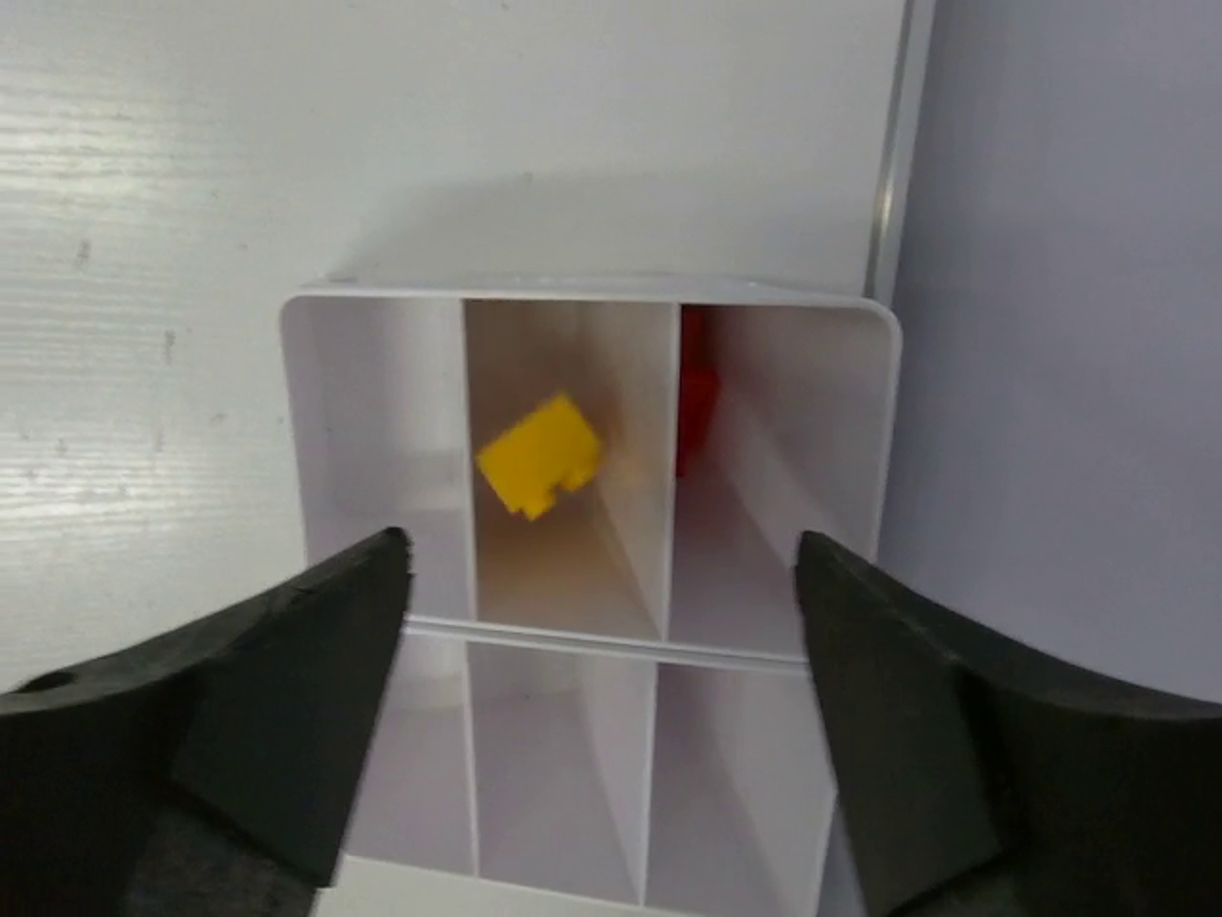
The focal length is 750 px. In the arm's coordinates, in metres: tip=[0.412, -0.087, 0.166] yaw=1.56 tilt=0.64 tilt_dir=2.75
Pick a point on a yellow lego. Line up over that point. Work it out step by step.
Yellow lego: at (548, 449)
Where the gripper would land: (541, 445)
Offset right in the image ≈ 0.003 m
Offset up in the image ≈ -0.001 m
Image right, in the arm's axes = (cos(yaw), sin(yaw)) = (cos(1.56), sin(1.56)) = (0.011, 1.000)
Image up, in the arm's axes = (-sin(yaw), cos(yaw)) = (-1.000, 0.011)
Move = offset right × image right + offset up × image up = 0.003 × (0.011, 1.000) + (-0.001) × (-1.000, 0.011) = (0.001, 0.003) m
New position = tip + move = (0.412, -0.087) + (0.001, 0.003) = (0.413, -0.084) m
Length of the move = √(0.001² + 0.003²) = 0.003 m
Lined up before the move (within 0.02 m)? 0.003 < 0.02, so yes
